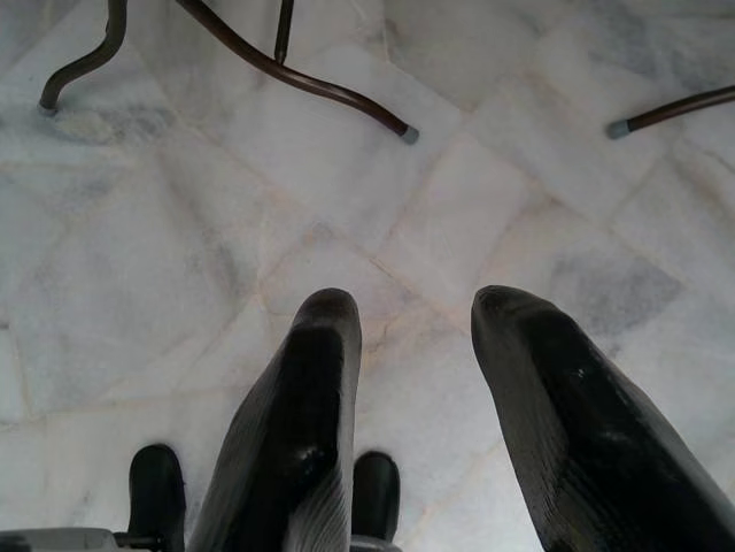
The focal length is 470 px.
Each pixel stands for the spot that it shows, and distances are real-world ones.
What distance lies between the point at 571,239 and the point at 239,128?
1.891 feet

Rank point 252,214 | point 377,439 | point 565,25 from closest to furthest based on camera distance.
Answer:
point 377,439 → point 252,214 → point 565,25

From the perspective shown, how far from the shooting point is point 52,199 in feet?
2.57

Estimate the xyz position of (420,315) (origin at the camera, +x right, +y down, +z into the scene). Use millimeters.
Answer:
(78, 66, 699)

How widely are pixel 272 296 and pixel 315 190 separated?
0.607 feet

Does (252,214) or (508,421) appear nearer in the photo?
(508,421)

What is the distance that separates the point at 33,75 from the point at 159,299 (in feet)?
1.70

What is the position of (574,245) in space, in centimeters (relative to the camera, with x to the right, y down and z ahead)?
(31.7, -4.0, 71.5)

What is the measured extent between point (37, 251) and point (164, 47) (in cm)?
42.5

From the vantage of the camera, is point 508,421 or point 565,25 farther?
point 565,25

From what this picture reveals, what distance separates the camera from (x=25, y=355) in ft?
2.35

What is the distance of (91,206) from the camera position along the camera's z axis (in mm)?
774

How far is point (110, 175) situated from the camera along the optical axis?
787 mm

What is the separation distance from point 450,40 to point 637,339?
0.60 metres

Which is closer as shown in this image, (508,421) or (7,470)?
(508,421)

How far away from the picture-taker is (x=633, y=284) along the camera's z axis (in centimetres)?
69.7

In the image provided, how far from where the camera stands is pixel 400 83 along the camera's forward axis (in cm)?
81.1

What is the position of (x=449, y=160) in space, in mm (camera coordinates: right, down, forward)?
(132, -182, 761)

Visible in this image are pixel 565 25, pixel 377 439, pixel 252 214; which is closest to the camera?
pixel 377 439

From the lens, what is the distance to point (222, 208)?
757 millimetres

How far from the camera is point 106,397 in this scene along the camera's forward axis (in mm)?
693

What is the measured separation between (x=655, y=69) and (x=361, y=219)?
601mm

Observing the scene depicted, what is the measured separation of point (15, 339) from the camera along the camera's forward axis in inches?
28.46
